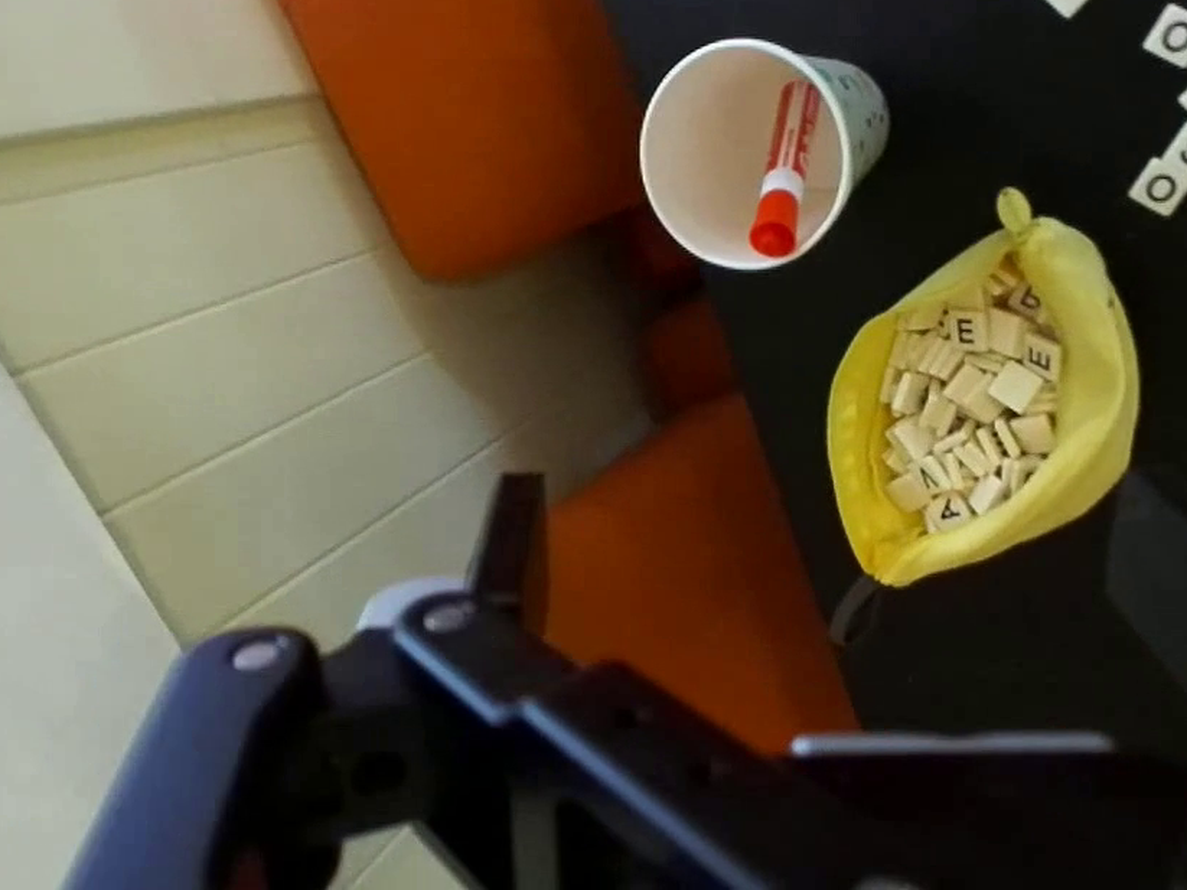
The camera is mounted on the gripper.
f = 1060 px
Does the yellow pouch at pixel (902, 553) measure less than 0.1 metres from side to side? Return a boolean. false
How far is the yellow pouch at pixel (902, 553) from me, looking through this camera in m? Just the number. 0.501
